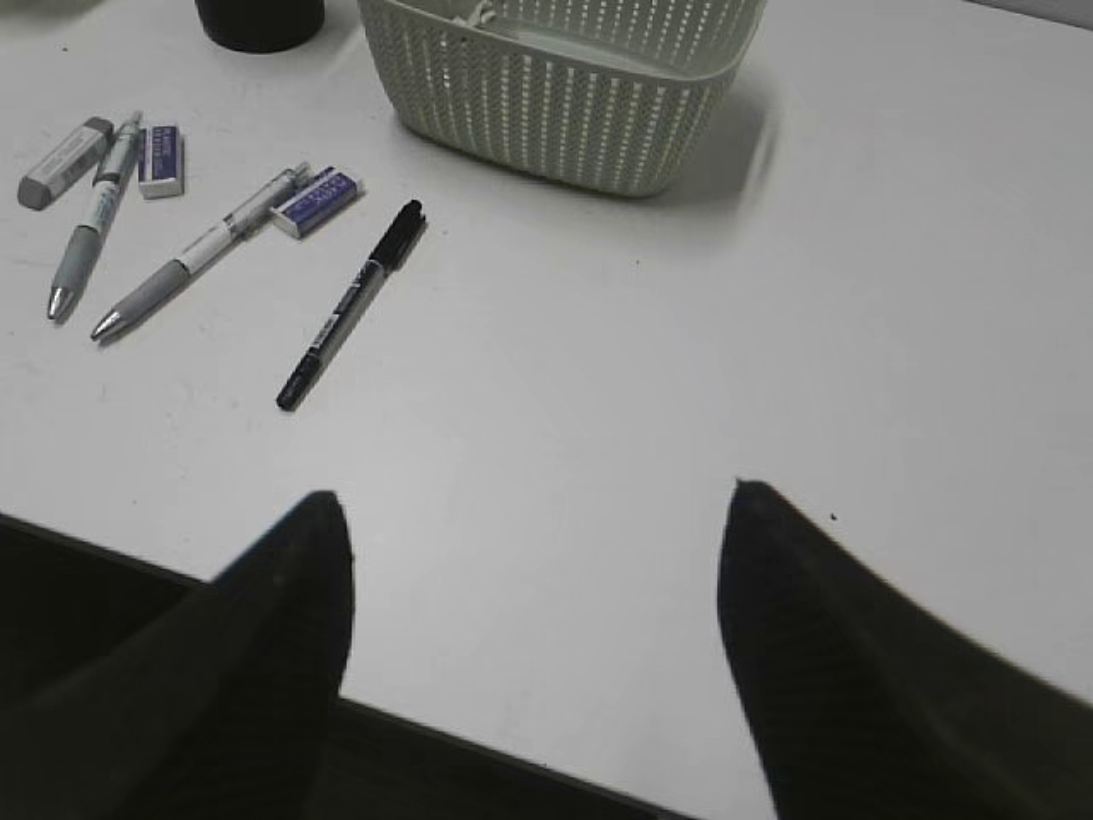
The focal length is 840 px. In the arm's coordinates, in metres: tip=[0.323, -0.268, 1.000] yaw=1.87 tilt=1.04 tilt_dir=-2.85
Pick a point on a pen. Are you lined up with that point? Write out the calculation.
Pen: at (388, 255)
Where the gripper would land if lowered straight down: (524, 796)
Gap right in the picture: about -0.069 m
Gap up in the picture: about 0.242 m
Picture right, in the arm's axes = (cos(yaw), sin(yaw)) = (cos(1.87), sin(1.87)) = (-0.295, 0.956)
Picture up, in the arm's axes = (-sin(yaw), cos(yaw)) = (-0.956, -0.295)
Move = gap right * picture right + gap up * picture up = -0.069 * (-0.295, 0.956) + 0.242 * (-0.956, -0.295) = (-0.211, -0.137) m
New position = tip + move = (0.323, -0.268) + (-0.211, -0.137) = (0.112, -0.405) m
Distance to move = sqrt((-0.211)^2 + (-0.137)^2) = 0.252 m
Lined up (within 0.02 m)? 0.252 >= 0.02, so no
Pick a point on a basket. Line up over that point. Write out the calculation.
Basket: at (593, 93)
Where the gripper would land if lowered straight down: (524, 796)
Gap right in the picture: about 0.031 m
Gap up in the picture: about 0.290 m
Picture right, in the arm's axes = (cos(yaw), sin(yaw)) = (cos(1.87), sin(1.87)) = (-0.295, 0.956)
Picture up, in the arm's axes = (-sin(yaw), cos(yaw)) = (-0.956, -0.295)
Move = gap right * picture right + gap up * picture up = 0.031 * (-0.295, 0.956) + 0.290 * (-0.956, -0.295) = (-0.286, -0.056) m
New position = tip + move = (0.323, -0.268) + (-0.286, -0.056) = (0.037, -0.324) m
Distance to move = sqrt((-0.286)^2 + (-0.056)^2) = 0.291 m
Lined up already (within 0.02 m)? 0.291 >= 0.02, so no
